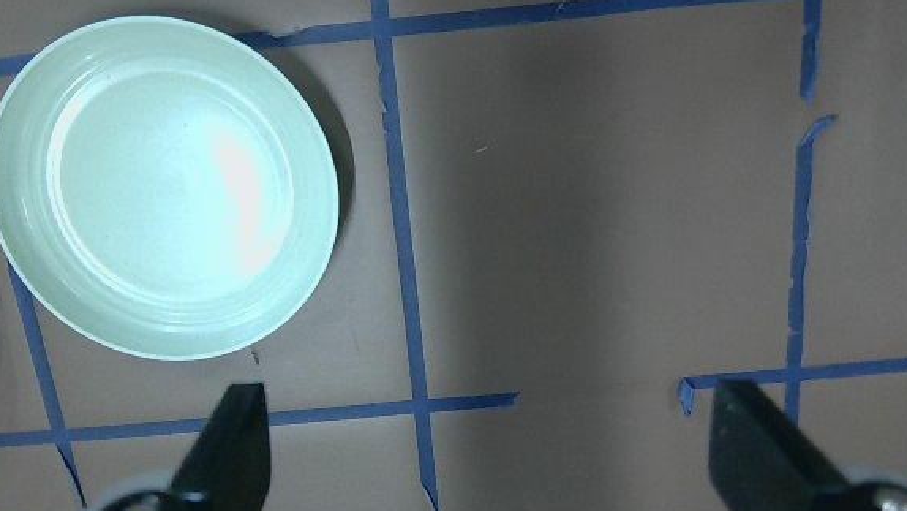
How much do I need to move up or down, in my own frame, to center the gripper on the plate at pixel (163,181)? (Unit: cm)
up 0.6 cm

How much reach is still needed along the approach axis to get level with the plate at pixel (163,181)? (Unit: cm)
27.3 cm

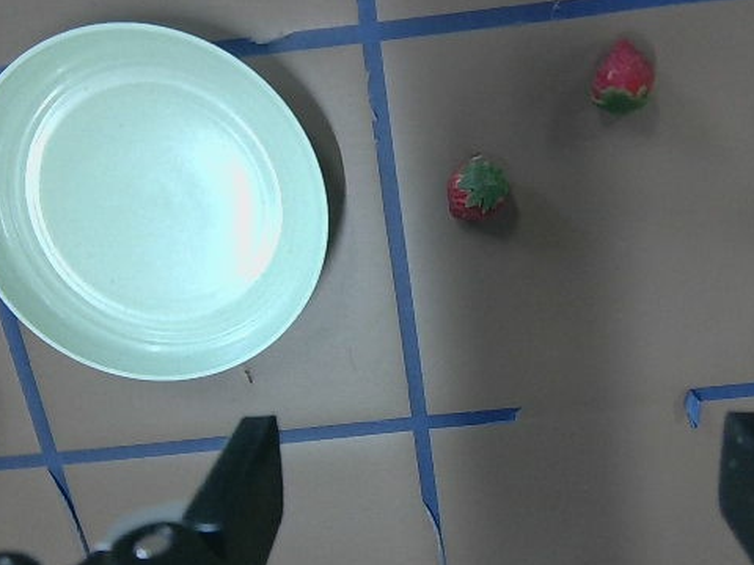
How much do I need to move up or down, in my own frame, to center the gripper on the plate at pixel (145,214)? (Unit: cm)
up 0.8 cm

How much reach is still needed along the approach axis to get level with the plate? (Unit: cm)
25.7 cm

